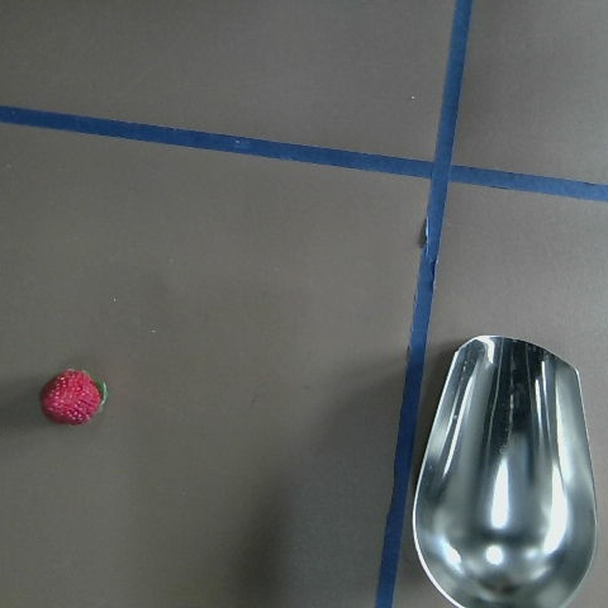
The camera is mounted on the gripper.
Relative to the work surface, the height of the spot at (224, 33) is 0.0 centimetres.
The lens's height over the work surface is 34.7 centimetres.
